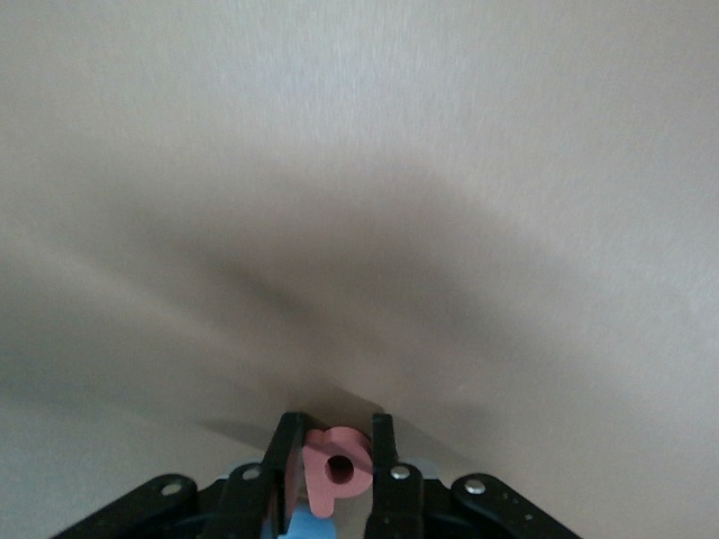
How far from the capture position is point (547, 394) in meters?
0.16

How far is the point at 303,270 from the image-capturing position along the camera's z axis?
0.14 meters

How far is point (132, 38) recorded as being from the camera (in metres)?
0.12

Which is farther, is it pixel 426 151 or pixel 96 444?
pixel 96 444

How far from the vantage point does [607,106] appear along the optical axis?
5.12 inches

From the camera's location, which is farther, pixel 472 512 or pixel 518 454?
pixel 518 454

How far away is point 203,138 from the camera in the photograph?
0.423 feet

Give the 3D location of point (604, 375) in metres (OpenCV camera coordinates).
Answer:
(0.087, 0.036, 0.155)

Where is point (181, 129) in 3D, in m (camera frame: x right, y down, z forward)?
(-0.054, -0.043, 0.128)

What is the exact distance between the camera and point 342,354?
15.0 cm

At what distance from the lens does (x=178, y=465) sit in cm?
16.1

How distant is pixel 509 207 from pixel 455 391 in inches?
2.63

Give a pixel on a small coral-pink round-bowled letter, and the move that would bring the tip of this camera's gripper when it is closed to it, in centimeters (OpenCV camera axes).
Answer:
[335,471], offset (0.0, 0.9, -0.7)

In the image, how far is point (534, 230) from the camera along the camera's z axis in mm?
140

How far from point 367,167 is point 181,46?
0.06 meters

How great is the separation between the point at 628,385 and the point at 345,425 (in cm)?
10.4

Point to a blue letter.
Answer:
(293, 521)

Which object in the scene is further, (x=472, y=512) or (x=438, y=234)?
(x=438, y=234)

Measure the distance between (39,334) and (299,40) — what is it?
12.7cm
